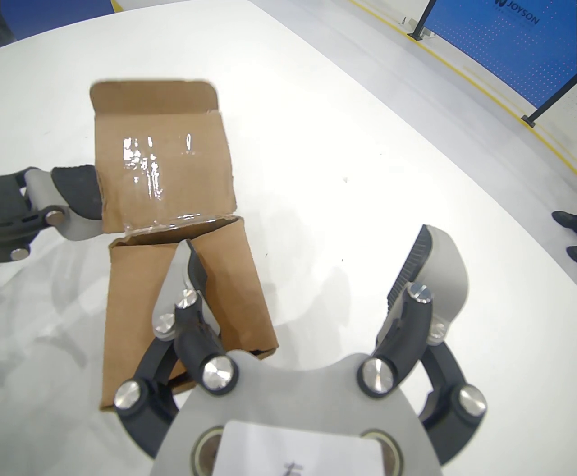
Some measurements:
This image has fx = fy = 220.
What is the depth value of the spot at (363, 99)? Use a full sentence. In this image, the depth of the spot at (363, 99) is roughly 0.359 m.
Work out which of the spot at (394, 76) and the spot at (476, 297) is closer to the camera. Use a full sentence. Between the spot at (394, 76) and the spot at (476, 297), the one closer to the camera is the spot at (476, 297).
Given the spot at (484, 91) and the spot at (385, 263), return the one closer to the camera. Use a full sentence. Of the spot at (385, 263) and the spot at (484, 91), the one nearer the lens is the spot at (385, 263).
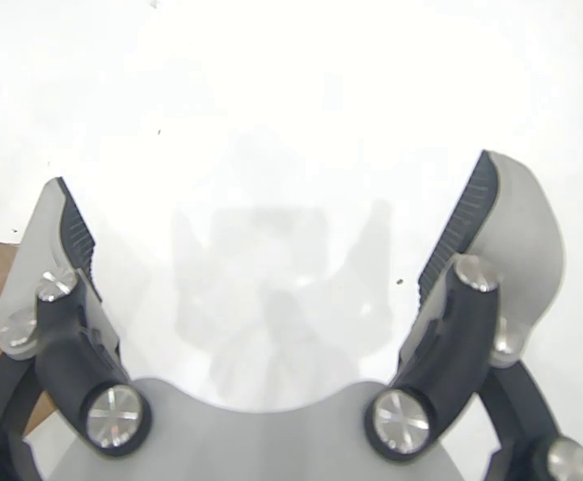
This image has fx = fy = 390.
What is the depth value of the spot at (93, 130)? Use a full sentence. In this image, the depth of the spot at (93, 130) is roughly 0.241 m.
